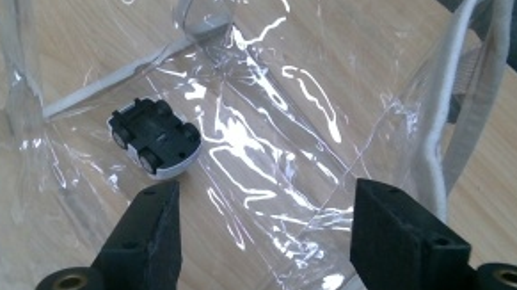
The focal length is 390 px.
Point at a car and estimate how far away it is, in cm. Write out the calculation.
Position in the image: (155, 137)
Edges: (133, 158), (173, 114)
Size in the image = √((173 − 133)² + (158 − 114)²) = 59 px
Physical size ≈ 4.2 cm
Depth = focal length × physical size / size in the image = 390 × 4.2 / 59 = 27.8 cm
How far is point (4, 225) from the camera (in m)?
0.27
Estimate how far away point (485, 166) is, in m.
0.33
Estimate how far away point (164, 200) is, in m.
0.09
